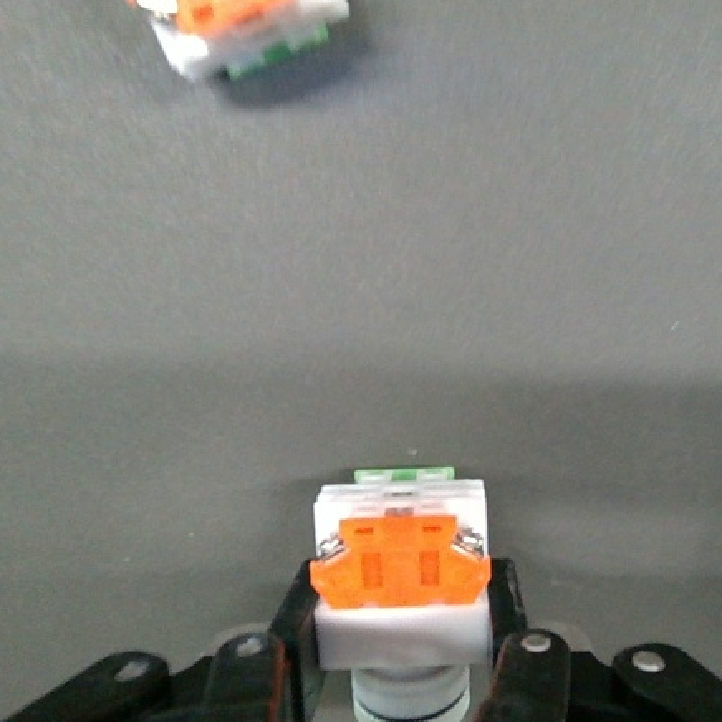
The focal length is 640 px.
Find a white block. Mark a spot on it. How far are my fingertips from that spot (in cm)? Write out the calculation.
Where the fingertips would meet: pixel (410, 623), depth ≈ 16.4 cm
White block: pixel (192, 55), depth ≈ 12.4 cm
Ahead = object depth - fingertip depth = 12.4 - 16.4 = -4.0 cm
Right of the fingertips ≈ -4.0 cm
Down from the fingertips ≈ -12.6 cm
Straight-line distance = √(ahead² + right² + down²) = √((-4.0)² + (-4.0)² + (-12.6)²) = 13.8 cm
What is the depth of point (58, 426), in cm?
15.8
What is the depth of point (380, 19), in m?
0.142
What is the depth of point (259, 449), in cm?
16.1
